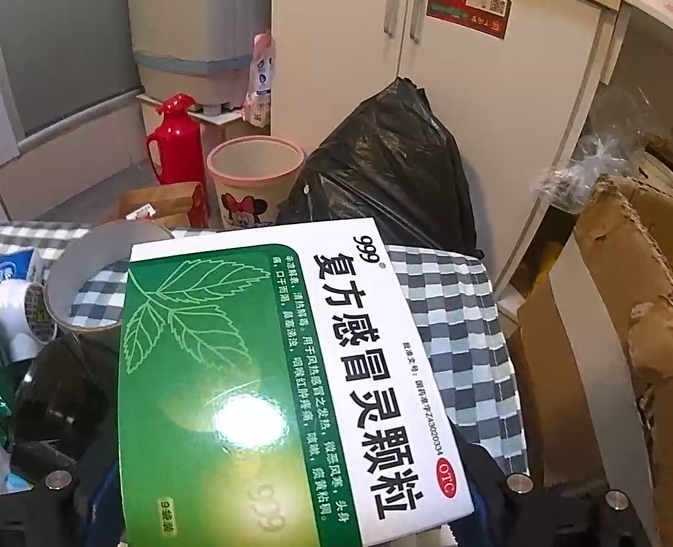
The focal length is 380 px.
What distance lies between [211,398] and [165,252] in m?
0.047

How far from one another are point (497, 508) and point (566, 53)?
2.117ft

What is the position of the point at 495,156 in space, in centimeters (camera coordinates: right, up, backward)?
(29.6, 21.7, -63.4)

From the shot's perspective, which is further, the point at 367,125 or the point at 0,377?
the point at 367,125

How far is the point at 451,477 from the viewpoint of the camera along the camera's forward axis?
0.073 metres

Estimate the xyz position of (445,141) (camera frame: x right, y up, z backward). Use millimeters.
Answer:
(181, 216, -579)

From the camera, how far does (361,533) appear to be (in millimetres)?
64

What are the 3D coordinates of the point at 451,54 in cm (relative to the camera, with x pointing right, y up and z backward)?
(21.4, 38.9, -57.6)

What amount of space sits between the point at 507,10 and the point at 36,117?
1.285m

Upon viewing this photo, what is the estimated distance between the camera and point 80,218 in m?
1.027

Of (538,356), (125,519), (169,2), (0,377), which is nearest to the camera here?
(125,519)

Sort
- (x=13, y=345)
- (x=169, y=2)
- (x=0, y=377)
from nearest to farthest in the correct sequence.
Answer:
(x=0, y=377) → (x=13, y=345) → (x=169, y=2)

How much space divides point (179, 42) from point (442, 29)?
0.676 m

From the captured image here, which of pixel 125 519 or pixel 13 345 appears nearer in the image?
pixel 125 519

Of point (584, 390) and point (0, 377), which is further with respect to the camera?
point (584, 390)

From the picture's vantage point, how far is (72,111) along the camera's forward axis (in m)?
0.952

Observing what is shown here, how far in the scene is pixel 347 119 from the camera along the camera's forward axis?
2.268ft

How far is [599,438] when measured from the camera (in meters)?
0.122

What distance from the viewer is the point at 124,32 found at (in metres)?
0.928

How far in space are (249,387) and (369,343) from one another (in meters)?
0.031

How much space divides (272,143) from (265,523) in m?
0.983

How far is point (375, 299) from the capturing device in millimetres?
100

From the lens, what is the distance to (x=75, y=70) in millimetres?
877
